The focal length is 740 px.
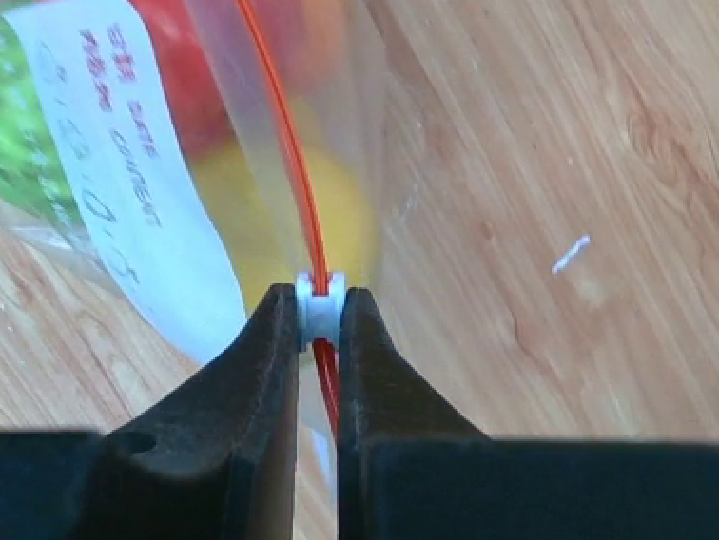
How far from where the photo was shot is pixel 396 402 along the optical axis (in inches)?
3.54

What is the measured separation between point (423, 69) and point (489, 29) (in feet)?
0.130

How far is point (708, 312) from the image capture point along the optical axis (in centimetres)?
40.3

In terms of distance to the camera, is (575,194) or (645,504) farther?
(575,194)

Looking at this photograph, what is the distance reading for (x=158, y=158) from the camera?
159 millimetres

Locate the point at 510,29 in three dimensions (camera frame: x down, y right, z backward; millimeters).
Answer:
(-120, 75, -360)

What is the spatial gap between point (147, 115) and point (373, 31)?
21.4cm

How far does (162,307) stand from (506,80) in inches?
9.34

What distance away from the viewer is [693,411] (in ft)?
1.347

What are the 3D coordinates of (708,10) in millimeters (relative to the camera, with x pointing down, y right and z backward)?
(-136, 183, -377)

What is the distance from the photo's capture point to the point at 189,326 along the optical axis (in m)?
0.189

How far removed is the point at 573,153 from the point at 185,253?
0.259 metres

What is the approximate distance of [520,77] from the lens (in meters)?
0.365

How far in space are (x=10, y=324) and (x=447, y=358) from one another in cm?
20.9

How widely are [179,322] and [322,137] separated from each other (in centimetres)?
6.0

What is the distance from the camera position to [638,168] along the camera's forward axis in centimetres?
38.3

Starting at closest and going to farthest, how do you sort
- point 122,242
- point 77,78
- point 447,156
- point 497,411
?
point 77,78
point 122,242
point 447,156
point 497,411

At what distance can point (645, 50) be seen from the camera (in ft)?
1.228

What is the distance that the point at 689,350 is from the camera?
1.327 feet

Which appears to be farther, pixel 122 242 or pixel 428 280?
pixel 428 280

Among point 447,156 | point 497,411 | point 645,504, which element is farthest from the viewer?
point 497,411

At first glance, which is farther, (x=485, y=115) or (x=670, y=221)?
(x=670, y=221)

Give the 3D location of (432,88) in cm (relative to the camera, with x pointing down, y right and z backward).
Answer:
(-8.9, 3.6, -35.8)
